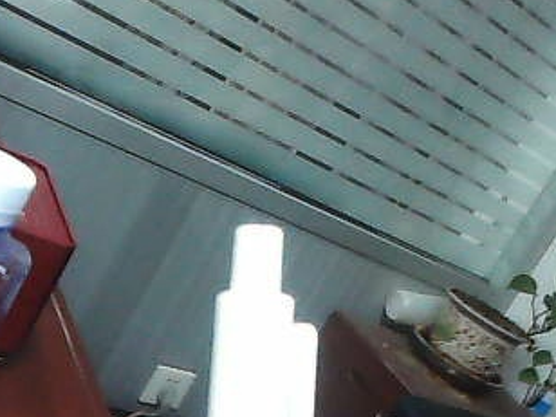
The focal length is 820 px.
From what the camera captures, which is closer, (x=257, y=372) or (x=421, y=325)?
(x=257, y=372)

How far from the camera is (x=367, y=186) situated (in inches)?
64.97

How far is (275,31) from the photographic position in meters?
1.44

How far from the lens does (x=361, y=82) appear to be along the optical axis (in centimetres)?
154.9

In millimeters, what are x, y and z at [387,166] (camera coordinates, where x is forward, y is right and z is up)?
(1649, 221, 84)

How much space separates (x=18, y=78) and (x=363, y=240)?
0.74 m

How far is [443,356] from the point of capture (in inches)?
65.72

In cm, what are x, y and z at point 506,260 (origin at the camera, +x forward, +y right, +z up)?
(184.8, 52.1, -12.0)

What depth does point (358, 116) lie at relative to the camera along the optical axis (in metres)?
1.57

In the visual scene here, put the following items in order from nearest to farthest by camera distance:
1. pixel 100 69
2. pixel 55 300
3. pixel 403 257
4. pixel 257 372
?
pixel 257 372 < pixel 55 300 < pixel 100 69 < pixel 403 257

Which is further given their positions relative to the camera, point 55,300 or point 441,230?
point 441,230

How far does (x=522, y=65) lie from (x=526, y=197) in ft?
1.02

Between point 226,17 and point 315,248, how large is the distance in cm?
49.0

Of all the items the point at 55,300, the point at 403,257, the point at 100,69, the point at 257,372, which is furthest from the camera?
the point at 403,257

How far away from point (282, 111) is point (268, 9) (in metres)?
0.18

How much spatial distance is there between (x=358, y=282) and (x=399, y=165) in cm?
26.0

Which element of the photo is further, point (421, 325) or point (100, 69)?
point (421, 325)

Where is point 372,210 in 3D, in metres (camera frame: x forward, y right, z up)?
(1.680, 0.196, -0.004)

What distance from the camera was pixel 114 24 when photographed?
4.352 ft

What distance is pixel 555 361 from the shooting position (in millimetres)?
1696

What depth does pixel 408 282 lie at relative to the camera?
1751mm

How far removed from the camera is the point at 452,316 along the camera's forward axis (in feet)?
5.54

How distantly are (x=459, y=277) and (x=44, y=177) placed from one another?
52.32 inches
